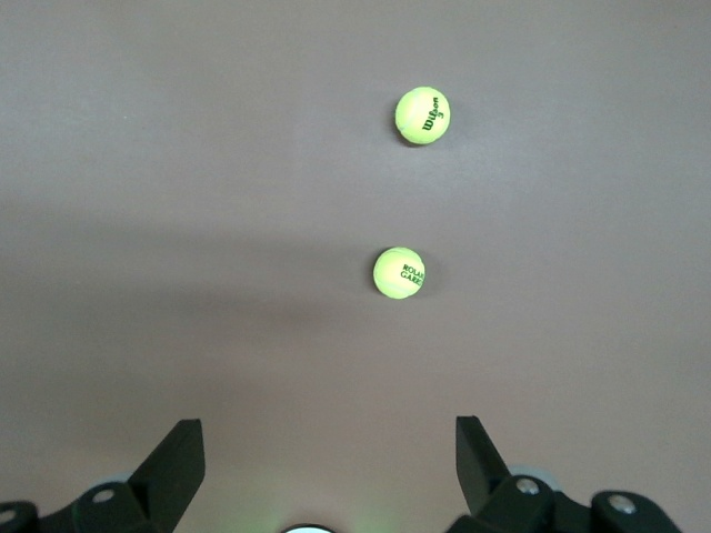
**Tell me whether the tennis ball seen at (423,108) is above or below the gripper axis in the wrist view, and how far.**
Up by 21.0 cm.

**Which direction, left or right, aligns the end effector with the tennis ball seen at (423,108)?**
Right.

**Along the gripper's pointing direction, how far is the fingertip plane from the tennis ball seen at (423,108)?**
About 37.7 cm.

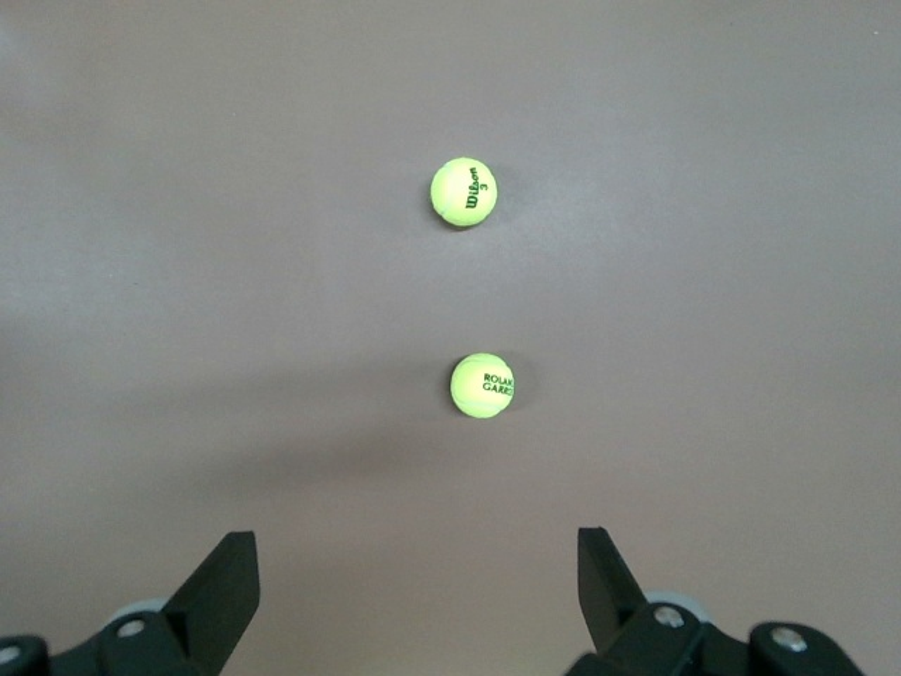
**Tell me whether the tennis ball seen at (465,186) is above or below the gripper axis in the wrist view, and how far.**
Up by 16.7 cm.

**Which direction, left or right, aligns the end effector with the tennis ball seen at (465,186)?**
Right.

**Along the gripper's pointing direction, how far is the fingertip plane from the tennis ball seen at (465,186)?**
About 39.6 cm.

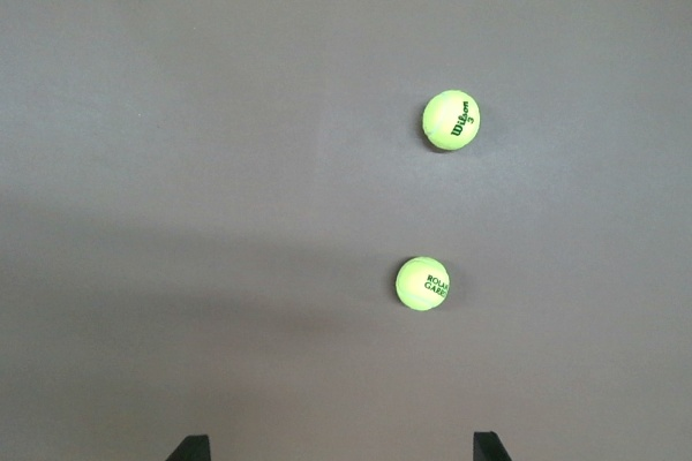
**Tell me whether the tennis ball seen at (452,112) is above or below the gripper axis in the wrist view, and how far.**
Up by 20.9 cm.

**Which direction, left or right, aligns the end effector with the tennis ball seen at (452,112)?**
Right.

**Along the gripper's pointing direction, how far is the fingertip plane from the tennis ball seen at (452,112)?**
About 37.4 cm.

